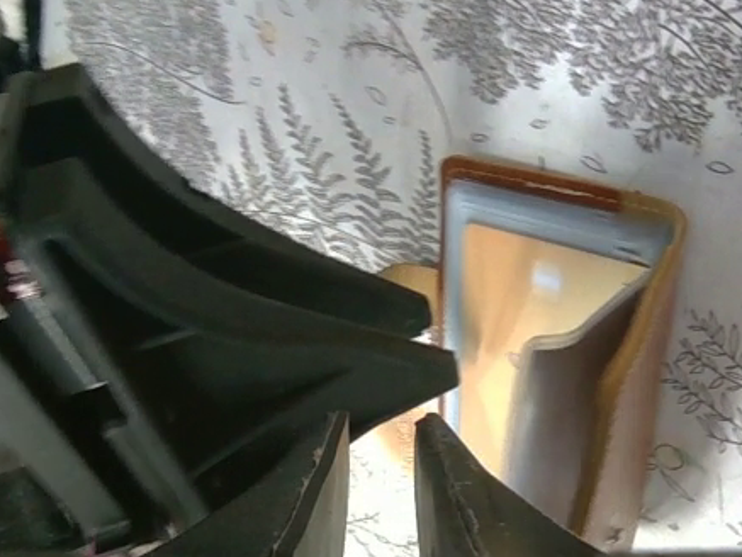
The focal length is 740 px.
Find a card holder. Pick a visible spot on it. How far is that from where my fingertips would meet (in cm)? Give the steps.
Where the fingertips would meet: pixel (380, 425), depth ≈ 14.9 cm
Card holder: pixel (559, 287), depth ≈ 18.6 cm
Ahead = object depth - fingertip depth = 18.6 - 14.9 = 3.7 cm
Right of the fingertips ≈ 4.5 cm
Down from the fingertips ≈ -3.0 cm
Total distance = √(ahead² + right² + down²) = √(3.7² + 4.5² + (-3.0)²) = 6.6 cm
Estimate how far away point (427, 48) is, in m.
0.216
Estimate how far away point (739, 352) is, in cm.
17.9
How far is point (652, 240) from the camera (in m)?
0.177
